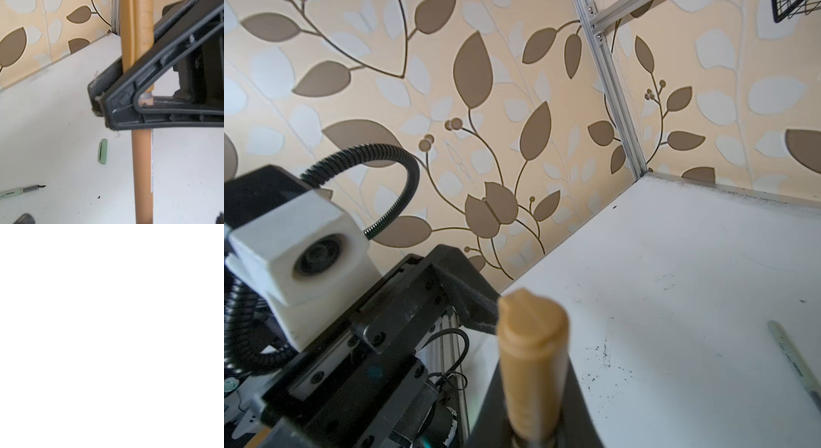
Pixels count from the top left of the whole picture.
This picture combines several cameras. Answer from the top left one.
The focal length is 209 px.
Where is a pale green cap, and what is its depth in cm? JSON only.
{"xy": [103, 151], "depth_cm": 46.2}
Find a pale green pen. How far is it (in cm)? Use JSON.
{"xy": [8, 194], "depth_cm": 38.9}
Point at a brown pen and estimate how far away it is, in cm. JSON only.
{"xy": [141, 179], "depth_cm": 10.9}
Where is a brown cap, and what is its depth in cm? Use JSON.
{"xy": [136, 1], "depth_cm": 8.7}
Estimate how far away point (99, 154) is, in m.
0.459
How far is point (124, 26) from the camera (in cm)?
9.1
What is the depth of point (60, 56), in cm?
71.7
